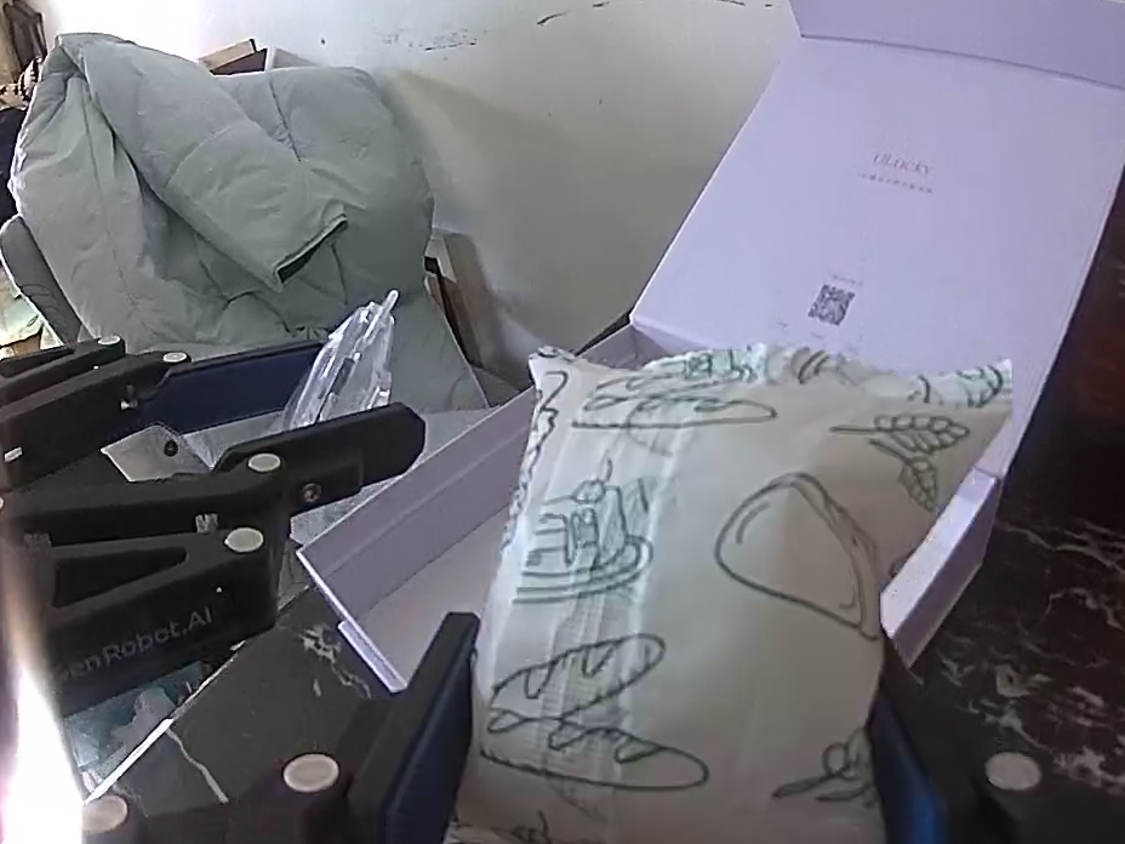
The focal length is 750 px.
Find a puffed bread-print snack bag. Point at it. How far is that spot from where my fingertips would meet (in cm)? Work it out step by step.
Where the fingertips would meet: at (663, 637), depth ≈ 12.9 cm
Puffed bread-print snack bag: at (701, 621), depth ≈ 8.8 cm
Ahead = object depth - fingertip depth = 8.8 - 12.9 = -4.1 cm
Right of the fingertips ≈ 0.4 cm
Down from the fingertips ≈ -1.4 cm
Distance = sqrt(ahead^2 + right^2 + down^2) = sqrt((-4.1)^2 + 0.4^2 + (-1.4)^2) = 4.4 cm
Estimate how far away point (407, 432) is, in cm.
17.7
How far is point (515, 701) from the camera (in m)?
0.092
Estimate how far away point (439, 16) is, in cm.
72.3
